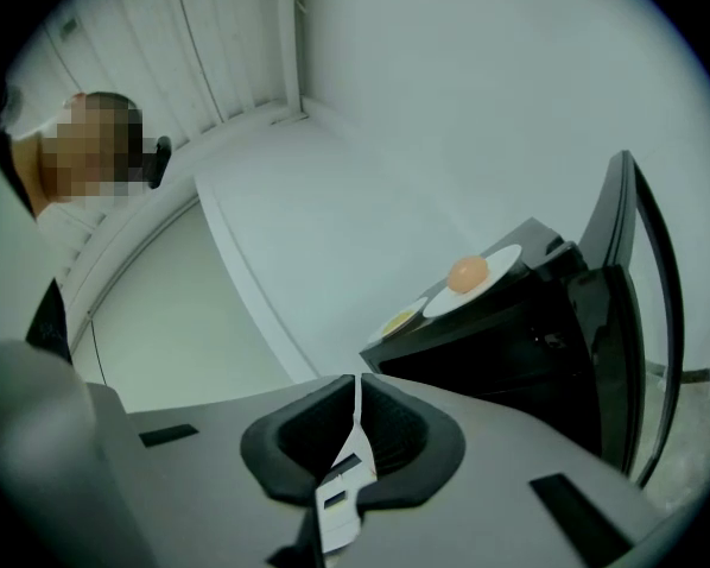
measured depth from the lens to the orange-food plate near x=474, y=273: 191 millimeters
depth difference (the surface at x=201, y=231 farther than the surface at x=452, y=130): 480 millimeters
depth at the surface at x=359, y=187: 959 millimeters
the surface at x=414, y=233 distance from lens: 890 millimeters
